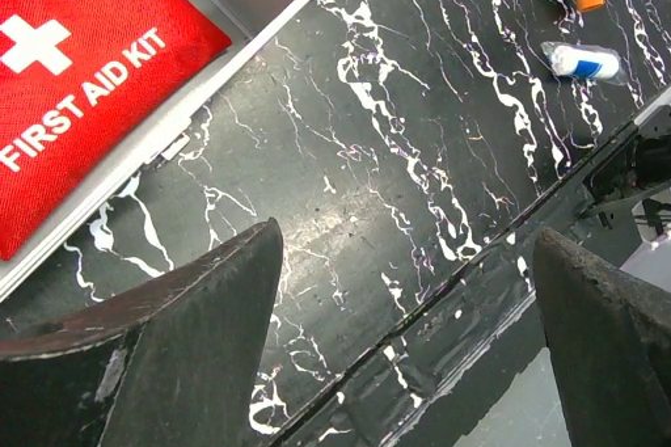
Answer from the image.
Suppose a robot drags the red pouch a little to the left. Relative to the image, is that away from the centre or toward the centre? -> away from the centre
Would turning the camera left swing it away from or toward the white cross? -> toward
